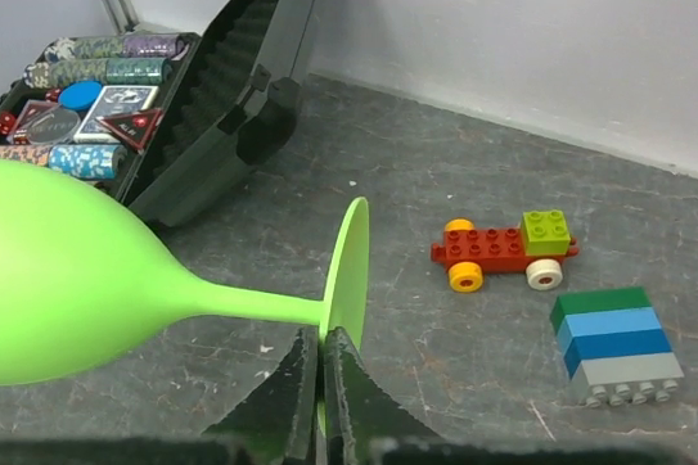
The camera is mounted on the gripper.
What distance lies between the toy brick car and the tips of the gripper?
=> 0.34 m
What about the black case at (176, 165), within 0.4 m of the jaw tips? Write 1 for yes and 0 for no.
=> 1
